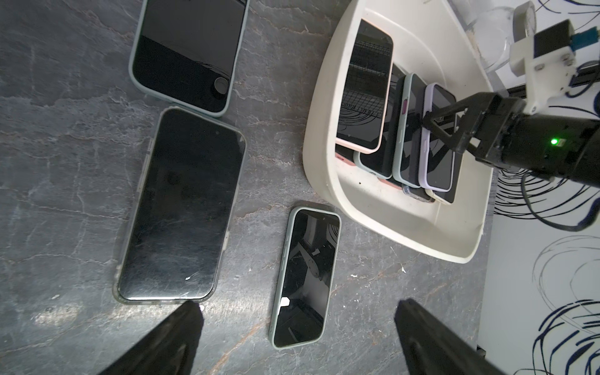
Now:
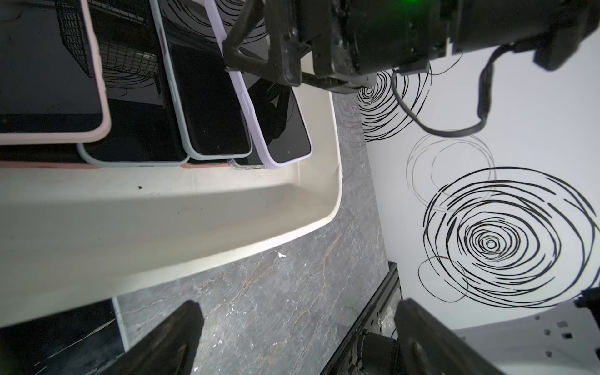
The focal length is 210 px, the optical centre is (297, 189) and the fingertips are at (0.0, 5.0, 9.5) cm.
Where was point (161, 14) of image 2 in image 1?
[410, 91]
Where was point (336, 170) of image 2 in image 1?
[478, 226]
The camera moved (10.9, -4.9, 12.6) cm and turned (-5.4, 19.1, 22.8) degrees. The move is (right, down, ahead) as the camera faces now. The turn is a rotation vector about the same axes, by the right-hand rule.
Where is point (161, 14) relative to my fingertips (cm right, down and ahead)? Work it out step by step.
Same point in image 1: (410, 91)
Lens distortion: small
With the camera's turn undone = (410, 91) rotated by (5.4, -19.1, -22.8) degrees = (289, 53)
Disparity in x = 289 - 161 = 128 px
Pixels from centre = 289 - 297 = -8 px
Depth = (focal length * move right - pixels from centre * move ahead) / disparity = (210 * 10.9 - (-8) * 12.6) / 128 = (2289 - (-100.8)) / 128 = 2389.8 / 128 = 18.7 cm
Right of the camera ≈ -12.2 cm
Down from the camera ≈ -14.6 cm
From the fingertips = (right, down, depth) - fingertips = (-12.2, -14.6, 18.7) - (0.0, 5.0, 9.5) = (-12.2, -19.6, 9.2) cm
Would closing now pinch that exact spot? no
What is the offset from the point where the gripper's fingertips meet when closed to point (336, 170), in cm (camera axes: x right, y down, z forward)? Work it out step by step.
Same point in image 1: (478, 226)
Lens distortion: small
With the camera's turn undone = (478, 226) rotated by (5.4, -19.1, -22.8) degrees = (379, 154)
Disparity in x = 379 - 336 = 43 px
Pixels from centre = 379 - 297 = 82 px
Depth = (focal length * move right - pixels from centre * move ahead) / disparity = (210 * 10.9 - 82 * 12.6) / 43 = (2289 - 1033.2) / 43 = 1255.8 / 43 = 29.2 cm
Right of the camera ≈ 5.4 cm
Down from the camera ≈ -2.5 cm
From the fingertips = (right, down, depth) - fingertips = (5.4, -2.5, 29.2) - (0.0, 5.0, 9.5) = (5.4, -7.5, 19.7) cm
Would closing now pinch that exact spot? no
